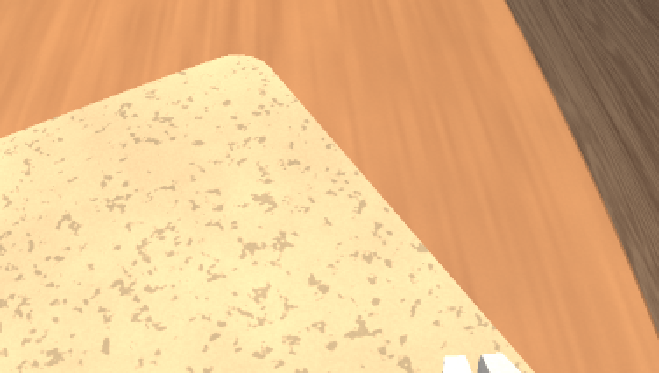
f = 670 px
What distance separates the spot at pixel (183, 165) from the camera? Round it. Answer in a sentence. The spot at pixel (183, 165) lies at roughly 18 centimeters from the camera.
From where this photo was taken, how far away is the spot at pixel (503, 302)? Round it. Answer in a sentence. The range from the camera to the spot at pixel (503, 302) is 16 centimeters.
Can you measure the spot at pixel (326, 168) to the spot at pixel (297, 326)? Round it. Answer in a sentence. The spot at pixel (326, 168) and the spot at pixel (297, 326) are 5 centimeters apart.
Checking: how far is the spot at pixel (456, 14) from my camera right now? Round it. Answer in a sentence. The z-distance from the camera to the spot at pixel (456, 14) is 24 centimeters.
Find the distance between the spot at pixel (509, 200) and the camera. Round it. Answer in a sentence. The camera is separated from the spot at pixel (509, 200) by 18 centimeters.
